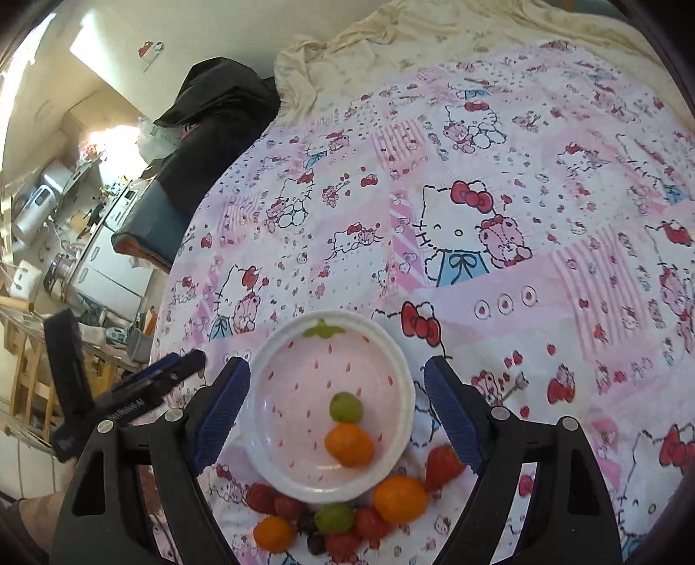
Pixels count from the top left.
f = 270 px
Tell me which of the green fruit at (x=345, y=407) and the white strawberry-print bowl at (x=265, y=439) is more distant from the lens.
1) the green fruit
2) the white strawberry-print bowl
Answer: 2
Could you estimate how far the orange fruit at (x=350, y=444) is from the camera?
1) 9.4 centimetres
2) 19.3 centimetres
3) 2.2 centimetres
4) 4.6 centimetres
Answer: 2
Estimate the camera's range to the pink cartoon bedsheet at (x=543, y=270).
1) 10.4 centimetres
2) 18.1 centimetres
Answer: 2
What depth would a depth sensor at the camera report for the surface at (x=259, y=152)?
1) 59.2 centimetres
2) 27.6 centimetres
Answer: 1
